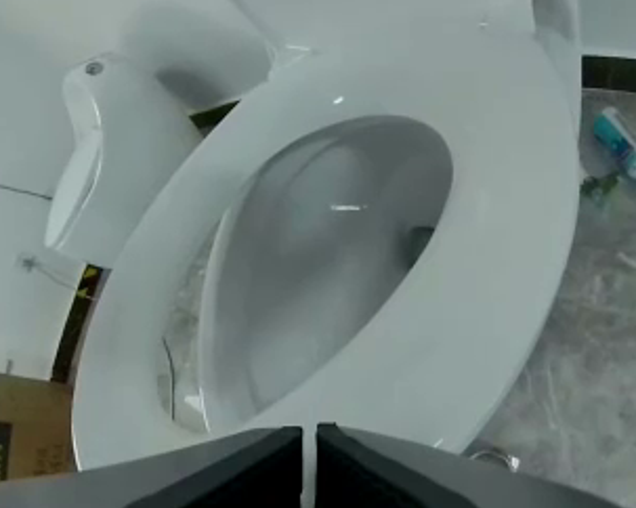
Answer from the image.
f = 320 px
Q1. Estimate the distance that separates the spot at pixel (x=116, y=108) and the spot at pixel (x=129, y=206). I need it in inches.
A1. 11.4 in.

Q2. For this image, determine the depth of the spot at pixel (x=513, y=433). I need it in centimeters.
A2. 43.1 cm.

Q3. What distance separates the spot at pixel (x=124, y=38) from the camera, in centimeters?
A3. 89.9 cm.

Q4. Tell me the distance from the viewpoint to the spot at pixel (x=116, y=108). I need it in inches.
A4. 30.1 in.

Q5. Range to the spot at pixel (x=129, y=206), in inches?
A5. 33.9 in.

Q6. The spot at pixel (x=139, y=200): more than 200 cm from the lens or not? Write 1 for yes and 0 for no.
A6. 0

